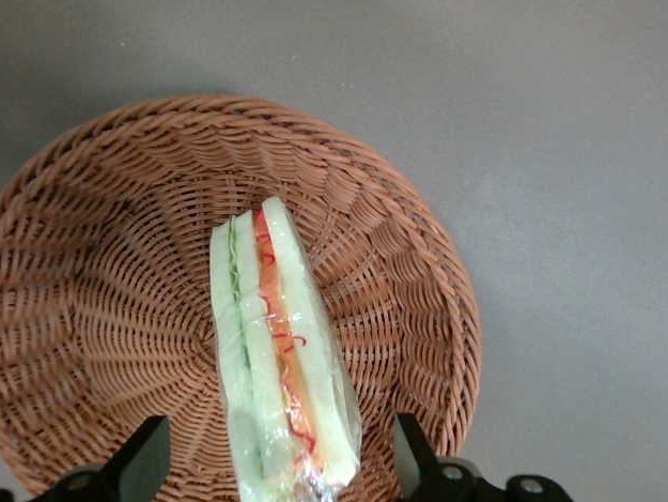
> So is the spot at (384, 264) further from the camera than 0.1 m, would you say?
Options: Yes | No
Yes
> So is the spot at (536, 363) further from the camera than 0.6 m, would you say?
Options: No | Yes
No
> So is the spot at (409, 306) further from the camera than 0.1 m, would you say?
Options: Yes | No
Yes
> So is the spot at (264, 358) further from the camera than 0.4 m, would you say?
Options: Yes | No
No
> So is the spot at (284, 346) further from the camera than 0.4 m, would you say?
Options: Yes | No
No
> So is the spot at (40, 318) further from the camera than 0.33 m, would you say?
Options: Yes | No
No
